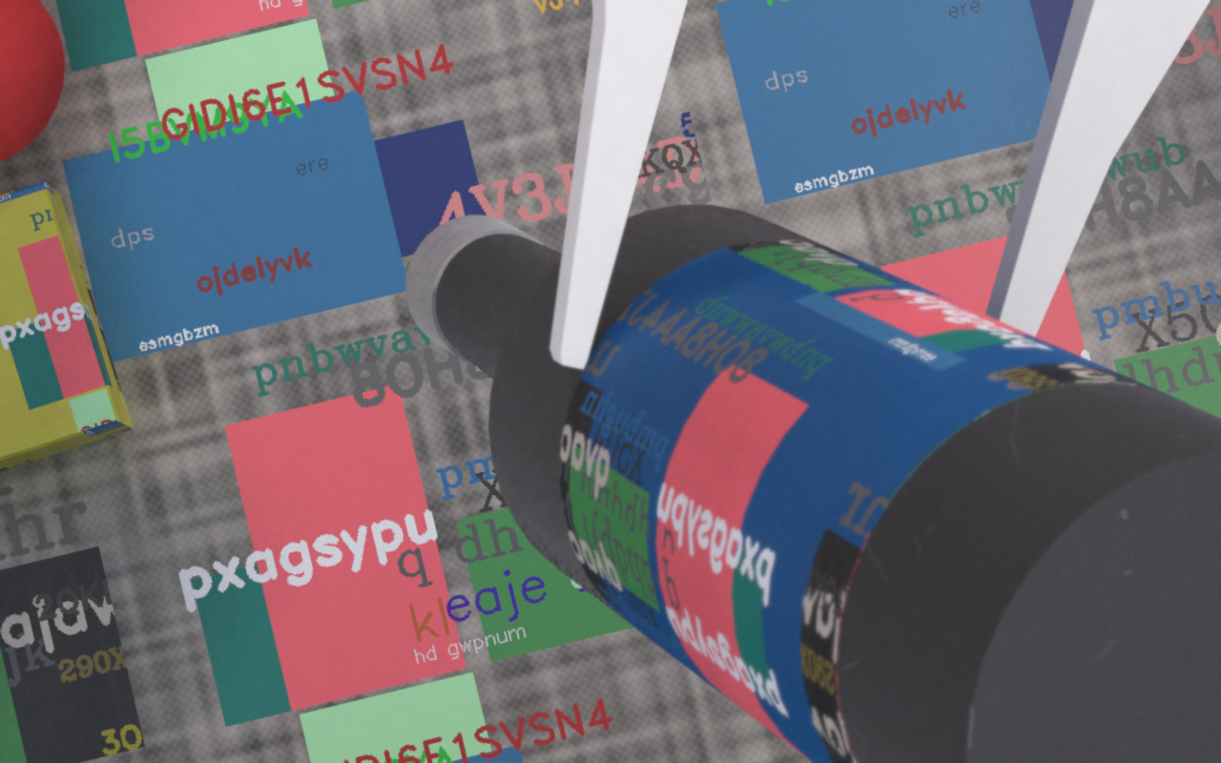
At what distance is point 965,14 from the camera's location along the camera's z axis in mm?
972

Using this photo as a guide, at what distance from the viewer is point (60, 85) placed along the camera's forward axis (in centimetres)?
94.0

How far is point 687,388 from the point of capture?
1.825 feet

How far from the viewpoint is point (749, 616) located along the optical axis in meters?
0.522

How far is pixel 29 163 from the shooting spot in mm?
968

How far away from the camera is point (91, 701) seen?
956 millimetres

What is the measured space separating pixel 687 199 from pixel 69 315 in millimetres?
175

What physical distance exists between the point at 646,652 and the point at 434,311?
0.840 feet

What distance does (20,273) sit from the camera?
0.936 meters

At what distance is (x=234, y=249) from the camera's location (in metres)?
0.966

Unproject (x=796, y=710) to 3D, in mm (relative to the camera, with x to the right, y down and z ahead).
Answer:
(28, 49, 514)

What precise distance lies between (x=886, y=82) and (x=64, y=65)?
0.229m

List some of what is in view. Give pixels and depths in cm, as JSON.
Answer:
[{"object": "bottle", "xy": [852, 494], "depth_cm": 50.0}]

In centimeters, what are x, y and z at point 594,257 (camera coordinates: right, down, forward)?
(-0.3, -2.1, 58.4)

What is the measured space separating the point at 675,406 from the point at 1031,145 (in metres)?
0.432

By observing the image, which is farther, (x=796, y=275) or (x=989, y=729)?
(x=796, y=275)

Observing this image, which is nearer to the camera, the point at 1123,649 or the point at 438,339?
the point at 1123,649

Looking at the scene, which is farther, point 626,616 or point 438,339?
point 438,339
